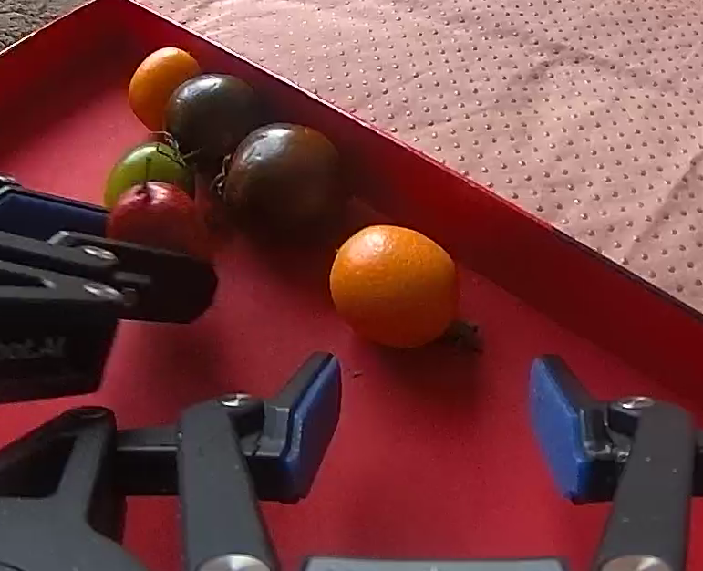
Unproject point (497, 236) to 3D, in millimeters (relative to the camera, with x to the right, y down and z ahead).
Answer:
(42, -14, 195)

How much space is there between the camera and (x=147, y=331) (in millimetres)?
212

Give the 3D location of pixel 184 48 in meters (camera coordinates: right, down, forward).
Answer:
(-0.070, -0.094, 0.261)

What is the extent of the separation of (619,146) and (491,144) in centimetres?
4.8

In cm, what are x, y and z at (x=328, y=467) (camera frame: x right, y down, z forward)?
(-0.7, 4.9, 18.1)

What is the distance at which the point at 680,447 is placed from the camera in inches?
3.23

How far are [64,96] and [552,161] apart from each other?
0.712 ft

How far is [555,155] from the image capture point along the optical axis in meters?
0.237

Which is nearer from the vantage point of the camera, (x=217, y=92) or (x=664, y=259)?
(x=664, y=259)

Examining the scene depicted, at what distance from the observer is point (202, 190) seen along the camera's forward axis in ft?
0.769

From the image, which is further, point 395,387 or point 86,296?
point 395,387

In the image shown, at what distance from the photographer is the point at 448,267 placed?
0.603 ft

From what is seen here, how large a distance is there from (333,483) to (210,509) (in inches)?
4.31

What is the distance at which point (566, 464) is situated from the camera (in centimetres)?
10.3

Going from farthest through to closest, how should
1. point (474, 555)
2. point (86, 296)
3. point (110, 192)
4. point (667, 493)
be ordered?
point (110, 192)
point (474, 555)
point (86, 296)
point (667, 493)

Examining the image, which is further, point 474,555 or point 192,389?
point 192,389

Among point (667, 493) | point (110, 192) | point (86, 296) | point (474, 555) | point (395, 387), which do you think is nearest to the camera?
point (667, 493)

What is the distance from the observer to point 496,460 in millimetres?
175

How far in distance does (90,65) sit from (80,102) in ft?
0.074

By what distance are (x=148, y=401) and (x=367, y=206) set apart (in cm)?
9.7

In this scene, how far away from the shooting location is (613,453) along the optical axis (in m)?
0.096

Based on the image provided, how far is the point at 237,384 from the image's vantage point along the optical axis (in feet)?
0.648

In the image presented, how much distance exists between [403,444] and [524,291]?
58mm
